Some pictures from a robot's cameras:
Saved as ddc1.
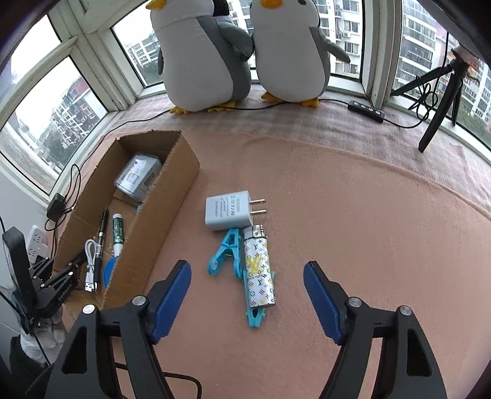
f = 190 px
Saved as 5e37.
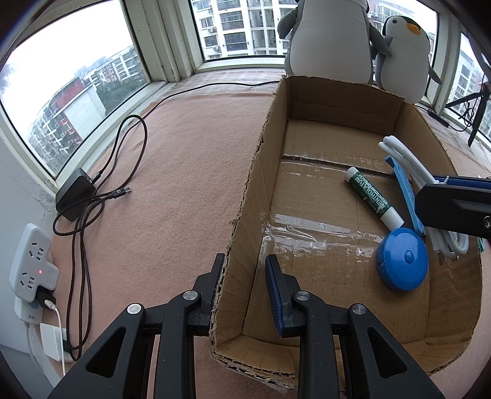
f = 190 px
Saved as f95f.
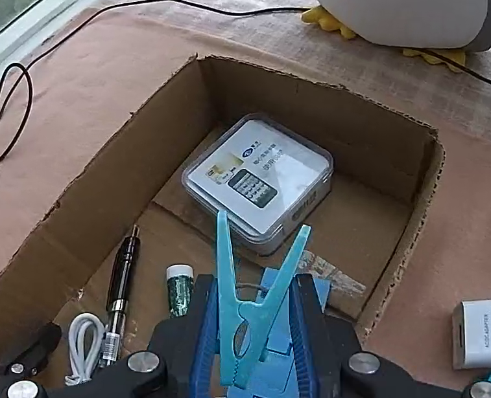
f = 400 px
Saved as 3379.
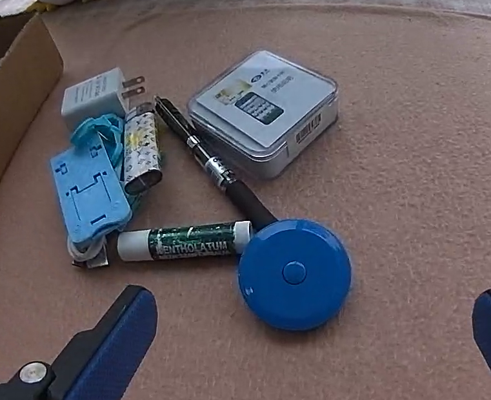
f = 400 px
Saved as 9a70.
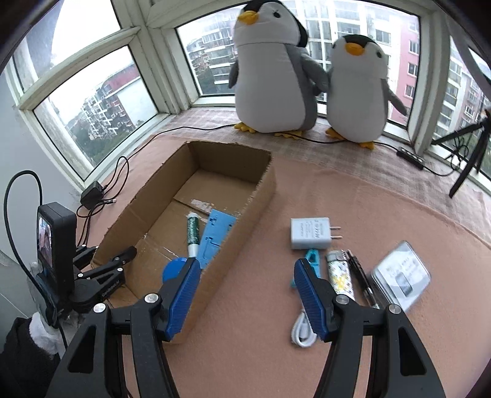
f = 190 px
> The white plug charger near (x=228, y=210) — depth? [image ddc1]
19.3 centimeters
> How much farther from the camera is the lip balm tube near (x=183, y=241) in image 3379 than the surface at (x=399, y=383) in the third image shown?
12.5 centimeters
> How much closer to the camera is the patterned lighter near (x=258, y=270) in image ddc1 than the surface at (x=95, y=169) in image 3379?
5.7 centimeters
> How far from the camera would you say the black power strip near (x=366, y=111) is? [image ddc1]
24.4 centimeters
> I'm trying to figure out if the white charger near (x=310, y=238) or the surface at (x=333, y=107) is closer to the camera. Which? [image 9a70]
the white charger near (x=310, y=238)
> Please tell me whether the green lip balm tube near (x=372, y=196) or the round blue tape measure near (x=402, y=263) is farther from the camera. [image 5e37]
the green lip balm tube
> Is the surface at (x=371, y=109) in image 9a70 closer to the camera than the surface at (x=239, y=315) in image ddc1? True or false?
false
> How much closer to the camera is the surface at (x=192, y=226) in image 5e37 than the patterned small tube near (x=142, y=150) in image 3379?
6.0 centimeters
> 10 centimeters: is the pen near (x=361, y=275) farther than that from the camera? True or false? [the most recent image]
true
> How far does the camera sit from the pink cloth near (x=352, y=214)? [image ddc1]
18.6 centimeters
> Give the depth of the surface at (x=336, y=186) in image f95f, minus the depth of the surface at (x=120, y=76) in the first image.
-14.0 centimeters
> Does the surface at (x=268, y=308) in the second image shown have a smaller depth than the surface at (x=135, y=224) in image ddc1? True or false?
true
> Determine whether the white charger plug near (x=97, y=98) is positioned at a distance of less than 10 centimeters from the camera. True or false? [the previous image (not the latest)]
false
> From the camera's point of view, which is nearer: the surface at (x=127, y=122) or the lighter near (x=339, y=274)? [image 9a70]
the lighter near (x=339, y=274)
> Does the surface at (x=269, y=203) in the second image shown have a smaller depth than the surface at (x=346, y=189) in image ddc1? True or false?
true
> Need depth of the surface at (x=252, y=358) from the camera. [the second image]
6.3 centimeters
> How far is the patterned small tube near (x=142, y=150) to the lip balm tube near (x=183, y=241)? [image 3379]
6.2 centimeters
